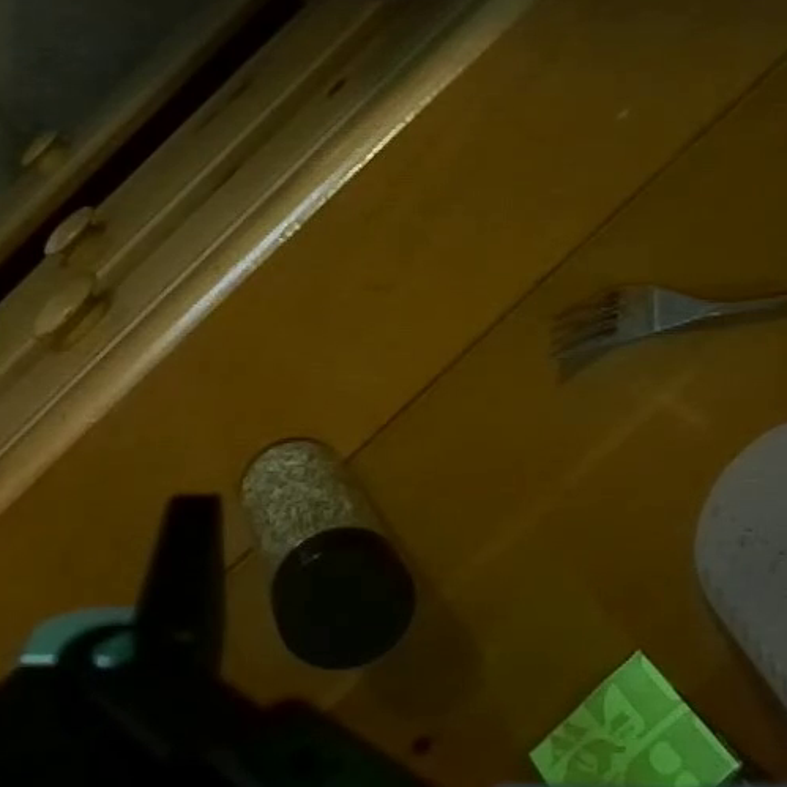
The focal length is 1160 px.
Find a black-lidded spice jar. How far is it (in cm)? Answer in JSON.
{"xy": [343, 589], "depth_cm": 36.2}
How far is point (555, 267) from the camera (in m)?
0.439
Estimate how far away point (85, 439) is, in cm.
42.5
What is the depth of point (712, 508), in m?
0.489
